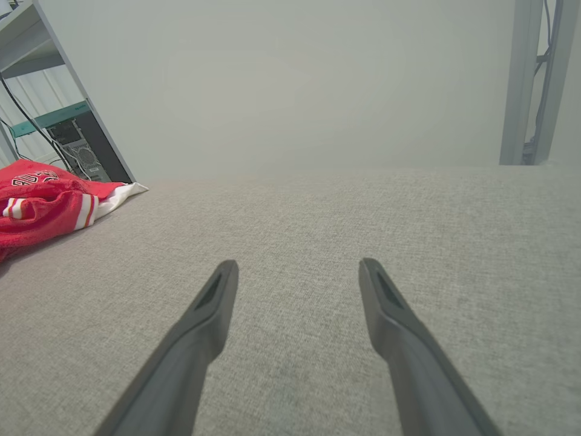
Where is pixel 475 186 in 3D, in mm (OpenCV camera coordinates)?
(137, -23, 220)

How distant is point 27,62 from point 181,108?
2.317 ft

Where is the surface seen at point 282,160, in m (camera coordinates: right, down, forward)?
(-0.019, -0.130, 0.679)

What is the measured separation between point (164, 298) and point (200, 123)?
613 mm

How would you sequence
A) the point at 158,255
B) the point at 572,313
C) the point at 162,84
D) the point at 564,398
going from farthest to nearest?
the point at 162,84, the point at 158,255, the point at 572,313, the point at 564,398

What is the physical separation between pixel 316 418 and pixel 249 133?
0.634 meters

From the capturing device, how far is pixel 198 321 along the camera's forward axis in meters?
0.078

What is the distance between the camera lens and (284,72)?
0.562 metres

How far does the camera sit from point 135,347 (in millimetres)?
155

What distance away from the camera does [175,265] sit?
214 mm

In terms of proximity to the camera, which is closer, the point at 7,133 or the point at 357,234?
the point at 357,234

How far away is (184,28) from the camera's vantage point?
592 mm

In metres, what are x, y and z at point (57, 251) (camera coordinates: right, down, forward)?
(-0.235, 0.034, 0.298)

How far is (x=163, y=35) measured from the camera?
2.032 ft

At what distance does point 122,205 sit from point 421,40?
1.601 ft

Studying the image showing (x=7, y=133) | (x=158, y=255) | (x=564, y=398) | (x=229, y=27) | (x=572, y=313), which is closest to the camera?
(x=564, y=398)

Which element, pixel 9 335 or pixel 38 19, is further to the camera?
pixel 38 19

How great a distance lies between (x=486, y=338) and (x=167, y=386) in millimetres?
112

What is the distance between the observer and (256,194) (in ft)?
1.003

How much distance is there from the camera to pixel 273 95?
596 mm

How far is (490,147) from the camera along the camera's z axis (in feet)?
1.602

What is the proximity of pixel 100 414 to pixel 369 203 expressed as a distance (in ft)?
0.657

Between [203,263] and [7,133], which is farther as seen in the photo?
[7,133]
